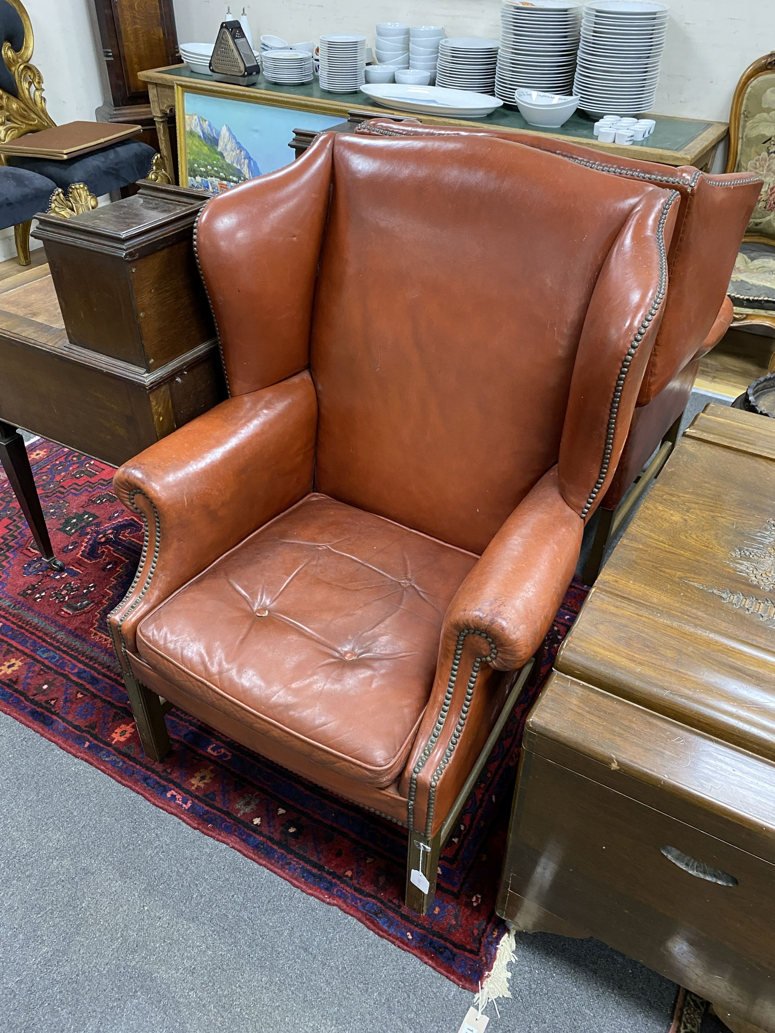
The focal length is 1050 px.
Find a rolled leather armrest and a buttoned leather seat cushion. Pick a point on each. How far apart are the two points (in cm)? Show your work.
Rolled leather armrest: at (489, 644), depth ≈ 138.3 cm
Buttoned leather seat cushion: at (317, 633), depth ≈ 160.7 cm
Gap across the image ≈ 24.2 cm
Depth gap = 160.7 − 138.3 = 22.4 cm
Distance = √(gap across the image² + depth gap²) = √(24.2² + 22.4²) = 33.0 cm
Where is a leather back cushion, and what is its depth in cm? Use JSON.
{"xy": [453, 325], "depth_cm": 166.9}
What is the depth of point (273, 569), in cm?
172.3
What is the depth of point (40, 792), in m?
1.812
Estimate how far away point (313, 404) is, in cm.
185.4
